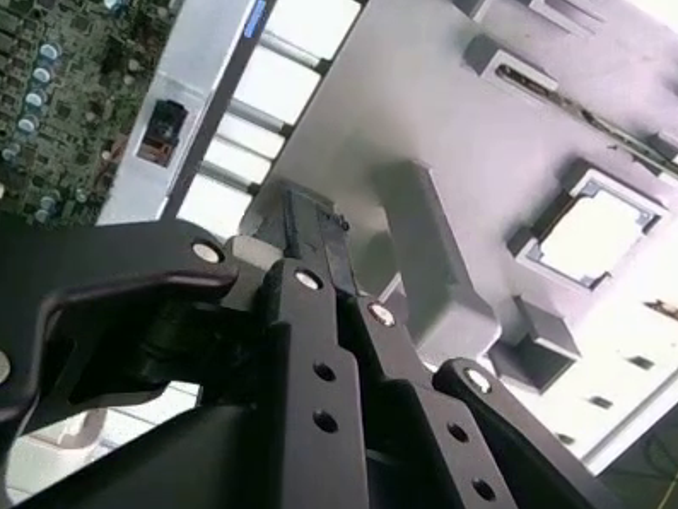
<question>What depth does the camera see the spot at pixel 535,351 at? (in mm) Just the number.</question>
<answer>435</answer>
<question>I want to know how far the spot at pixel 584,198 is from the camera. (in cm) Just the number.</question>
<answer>38.1</answer>
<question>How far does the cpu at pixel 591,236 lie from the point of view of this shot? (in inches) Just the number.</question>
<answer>15.4</answer>
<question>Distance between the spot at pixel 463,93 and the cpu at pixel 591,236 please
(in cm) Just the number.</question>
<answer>10.9</answer>
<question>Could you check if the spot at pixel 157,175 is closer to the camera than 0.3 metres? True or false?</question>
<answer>true</answer>
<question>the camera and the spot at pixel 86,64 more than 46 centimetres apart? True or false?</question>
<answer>false</answer>
